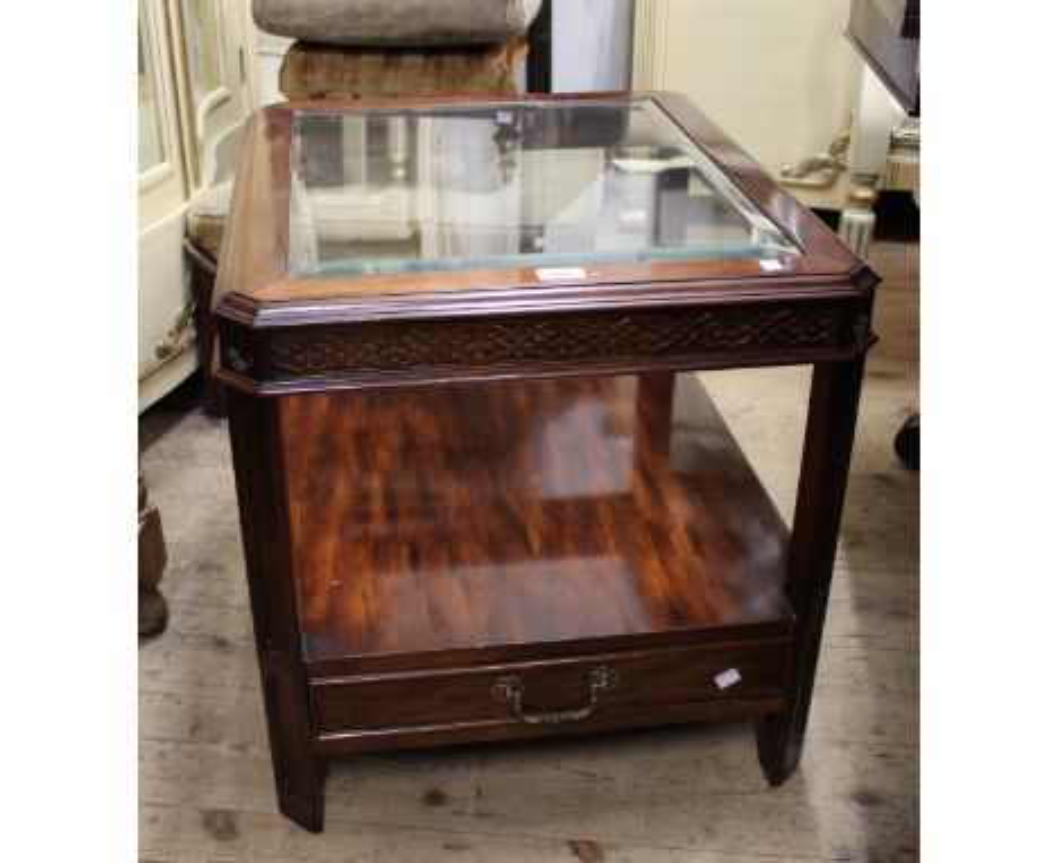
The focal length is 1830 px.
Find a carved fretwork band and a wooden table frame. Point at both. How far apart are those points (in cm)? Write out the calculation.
Carved fretwork band: at (566, 340), depth ≈ 154.4 cm
Wooden table frame: at (514, 351), depth ≈ 154.1 cm
Gap in the image plane ≈ 4.5 cm
Depth gap = 154.4 − 154.1 = 0.3 cm
Straight-line distance = √(gap in the image plane² + depth gap²) = √(4.5² + 0.3²) = 4.5 cm
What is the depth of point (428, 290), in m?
1.52
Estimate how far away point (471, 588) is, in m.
1.77
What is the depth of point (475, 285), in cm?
153.0
